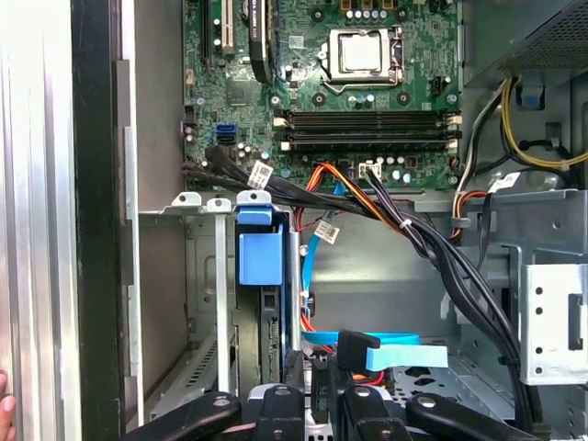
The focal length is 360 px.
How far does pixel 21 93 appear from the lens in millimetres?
343

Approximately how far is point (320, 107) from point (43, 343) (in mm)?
346

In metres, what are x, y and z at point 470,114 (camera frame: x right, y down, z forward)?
(0.164, -0.102, 0.334)

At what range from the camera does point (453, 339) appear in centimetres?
34.3

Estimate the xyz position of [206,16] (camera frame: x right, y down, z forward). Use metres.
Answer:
(-0.077, -0.182, 0.316)

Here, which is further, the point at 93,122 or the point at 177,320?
the point at 177,320

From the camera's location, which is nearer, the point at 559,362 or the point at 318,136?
the point at 559,362

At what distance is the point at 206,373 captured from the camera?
0.26 m

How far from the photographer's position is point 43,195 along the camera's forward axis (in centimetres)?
34.4

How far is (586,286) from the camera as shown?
181 mm

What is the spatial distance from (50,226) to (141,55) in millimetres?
208

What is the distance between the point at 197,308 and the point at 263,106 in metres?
0.20

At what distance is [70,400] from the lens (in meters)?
0.35

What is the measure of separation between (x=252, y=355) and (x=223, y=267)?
4.9cm

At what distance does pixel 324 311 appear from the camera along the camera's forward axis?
13.65 inches

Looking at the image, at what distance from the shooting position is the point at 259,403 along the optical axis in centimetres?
10.8

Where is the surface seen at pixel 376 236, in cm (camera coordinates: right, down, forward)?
(7.8, 1.1, 34.6)

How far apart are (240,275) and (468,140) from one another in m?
0.26

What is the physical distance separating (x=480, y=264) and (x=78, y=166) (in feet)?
0.83

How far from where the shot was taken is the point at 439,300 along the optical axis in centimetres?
34.7

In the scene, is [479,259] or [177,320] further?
[177,320]

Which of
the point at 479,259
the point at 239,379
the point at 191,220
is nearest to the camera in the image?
the point at 239,379

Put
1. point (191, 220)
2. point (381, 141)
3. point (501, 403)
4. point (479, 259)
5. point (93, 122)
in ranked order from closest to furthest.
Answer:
point (93, 122) < point (501, 403) < point (479, 259) < point (381, 141) < point (191, 220)
